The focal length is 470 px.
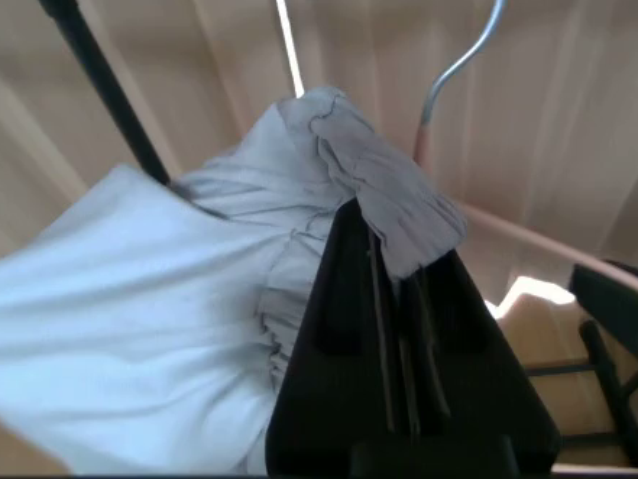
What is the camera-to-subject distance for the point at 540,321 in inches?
45.62

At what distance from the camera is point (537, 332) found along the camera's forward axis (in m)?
1.145

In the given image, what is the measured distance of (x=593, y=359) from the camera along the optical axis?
1.092 meters

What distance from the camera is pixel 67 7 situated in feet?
1.109

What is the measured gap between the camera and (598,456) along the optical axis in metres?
1.005

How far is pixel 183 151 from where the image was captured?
2.290 ft
